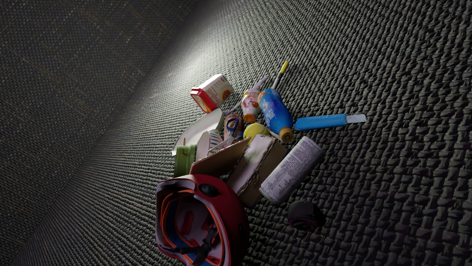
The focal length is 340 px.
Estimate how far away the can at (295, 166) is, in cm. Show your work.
Opposite edges: (316, 143), (267, 199)
Real size ≈ 15.0 cm
Size in pixels = √((316 - 267)² + (199 - 143)²) = 74 px
Distance from the camera = focal length · real size / size in pixels = 340 · 15.0 / 74 = 68.9 cm
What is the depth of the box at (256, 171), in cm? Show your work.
Opposite edges: (275, 138), (238, 197)
Real size ≈ 16.1 cm
Size in pixels = √((275 - 238)² + (197 - 138)²) = 70 px
Distance from the camera = focal length · real size / size in pixels = 340 · 16.1 / 70 = 78.2 cm
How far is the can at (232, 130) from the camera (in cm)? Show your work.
Opposite edges: (234, 113), (233, 143)
Real size ≈ 8.6 cm
Size in pixels = √((234 - 233)² + (143 - 113)²) = 30 px
Distance from the camera = focal length · real size / size in pixels = 340 · 8.6 / 30 = 97.5 cm
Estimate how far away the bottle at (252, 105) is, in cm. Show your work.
Opposite edges: (250, 88), (251, 123)
Real size ≈ 10.0 cm
Size in pixels = √((251 - 250)² + (123 - 88)²) = 35 px
Distance from the camera = focal length · real size / size in pixels = 340 · 10.0 / 35 = 97.1 cm
